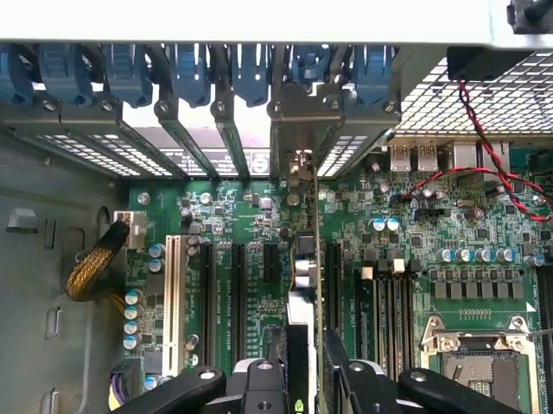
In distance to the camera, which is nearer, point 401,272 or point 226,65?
point 226,65

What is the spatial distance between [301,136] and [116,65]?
0.237ft

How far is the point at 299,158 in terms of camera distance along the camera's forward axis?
174 millimetres

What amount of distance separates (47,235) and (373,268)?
182mm

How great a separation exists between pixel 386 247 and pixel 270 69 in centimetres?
15.3

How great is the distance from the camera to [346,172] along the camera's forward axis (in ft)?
0.689

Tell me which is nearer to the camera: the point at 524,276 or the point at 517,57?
the point at 517,57

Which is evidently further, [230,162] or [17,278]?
[230,162]

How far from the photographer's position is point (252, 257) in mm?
225

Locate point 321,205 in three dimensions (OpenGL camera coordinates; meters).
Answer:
(0.031, 0.004, -0.230)

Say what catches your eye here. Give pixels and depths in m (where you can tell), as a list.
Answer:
- red-black twisted wire [498, 163]
- braided yellow cable [91, 268]
- open socket [471, 363]: 0.219 m
- gpu [300, 331]

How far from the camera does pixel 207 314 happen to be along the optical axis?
8.68 inches

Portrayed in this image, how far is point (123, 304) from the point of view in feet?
0.724

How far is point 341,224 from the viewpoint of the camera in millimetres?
229

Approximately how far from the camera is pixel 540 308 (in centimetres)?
22.5

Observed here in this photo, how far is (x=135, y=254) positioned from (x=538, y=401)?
28.0 cm

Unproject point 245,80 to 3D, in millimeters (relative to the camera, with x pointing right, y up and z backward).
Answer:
(-10, 43, -111)

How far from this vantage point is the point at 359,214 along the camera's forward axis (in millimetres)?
230
